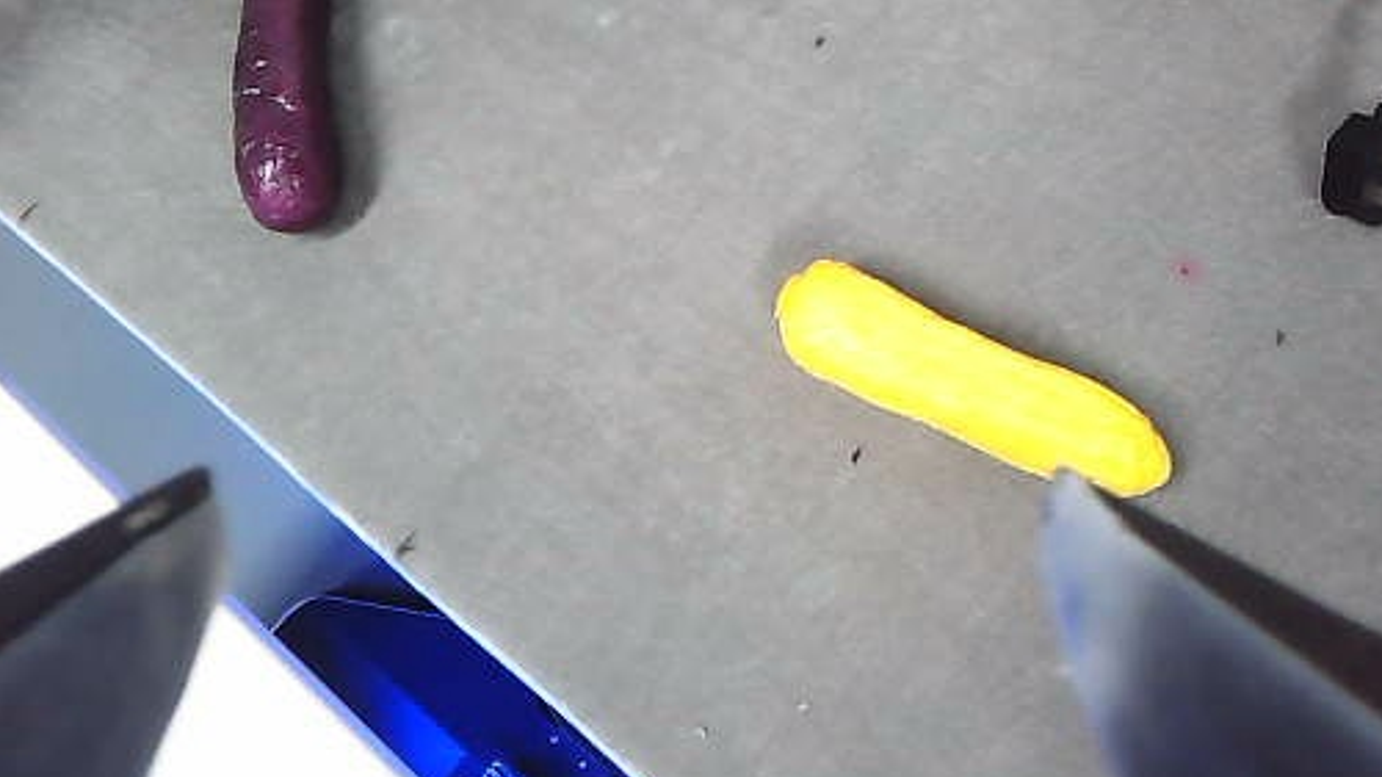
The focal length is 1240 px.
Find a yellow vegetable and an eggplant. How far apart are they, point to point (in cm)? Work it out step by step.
Yellow vegetable: pixel (855, 333), depth ≈ 40.7 cm
Eggplant: pixel (286, 123), depth ≈ 46.5 cm
Gap across the image ≈ 21.6 cm
Depth gap = 46.5 − 40.7 = 5.8 cm
Distance = √(gap across the image² + depth gap²) = √(21.6² + 5.8²) = 22.4 cm
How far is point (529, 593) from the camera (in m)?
0.43
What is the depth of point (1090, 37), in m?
0.47
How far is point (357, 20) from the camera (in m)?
0.52
